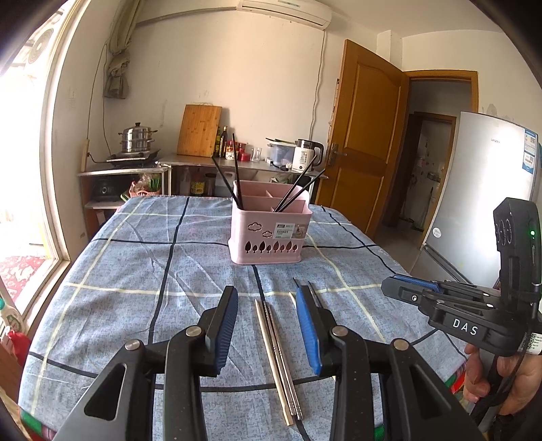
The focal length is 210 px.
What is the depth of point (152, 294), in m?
0.28
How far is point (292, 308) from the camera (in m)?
0.31
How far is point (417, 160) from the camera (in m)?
2.72
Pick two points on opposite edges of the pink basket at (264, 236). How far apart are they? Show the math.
Physical size ≈ 17.1 cm
Opposite edges: (267, 263), (273, 183)
Size in pixels = √((273 - 267)² + (263 - 183)²) = 80 px
